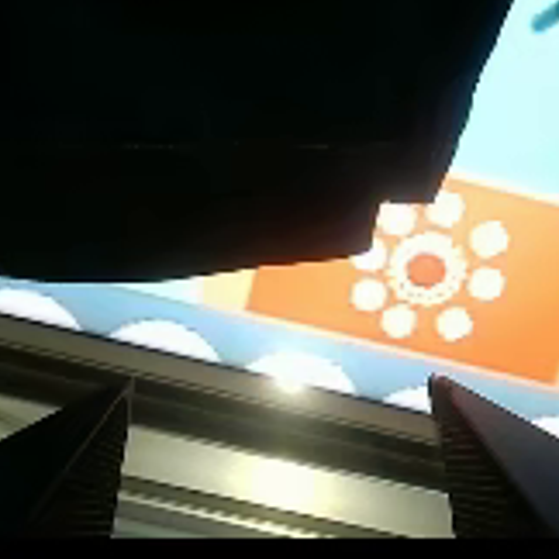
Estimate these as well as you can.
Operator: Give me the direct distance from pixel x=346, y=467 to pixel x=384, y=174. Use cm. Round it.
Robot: It comes to 16cm.
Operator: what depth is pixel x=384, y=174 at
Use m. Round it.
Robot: 0.24m, roughly.
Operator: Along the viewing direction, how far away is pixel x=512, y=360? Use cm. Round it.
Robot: 33cm or so.
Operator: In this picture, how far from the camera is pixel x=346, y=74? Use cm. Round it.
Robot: Looks like 22cm.
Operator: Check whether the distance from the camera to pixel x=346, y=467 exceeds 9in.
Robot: Yes.
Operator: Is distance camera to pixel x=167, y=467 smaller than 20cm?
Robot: No.
